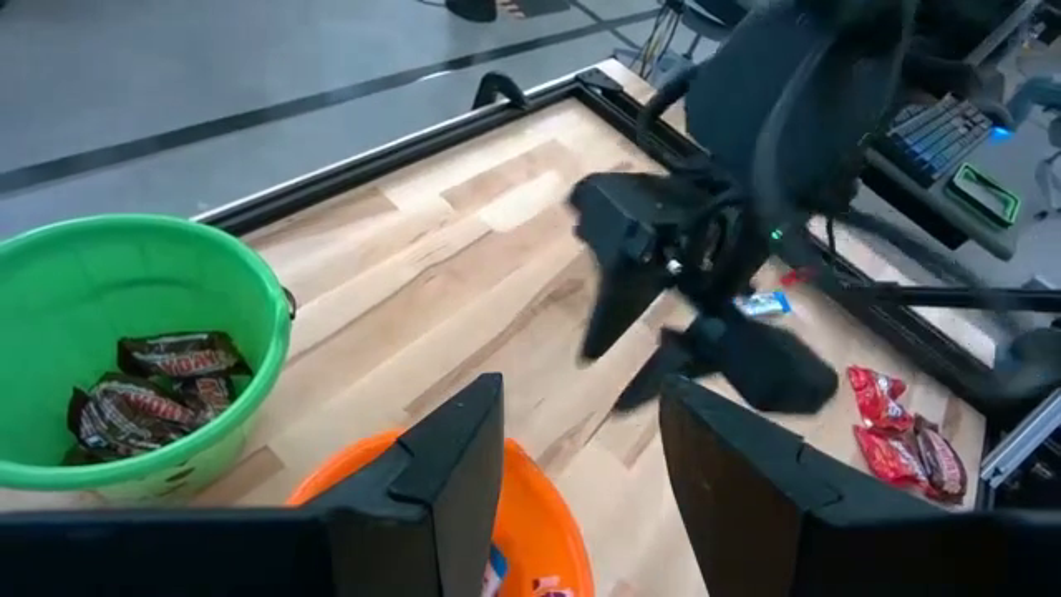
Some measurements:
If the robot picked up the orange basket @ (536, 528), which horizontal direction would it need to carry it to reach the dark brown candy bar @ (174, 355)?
left
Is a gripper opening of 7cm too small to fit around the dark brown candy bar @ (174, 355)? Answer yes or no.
No.
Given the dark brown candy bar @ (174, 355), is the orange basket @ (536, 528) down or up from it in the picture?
down
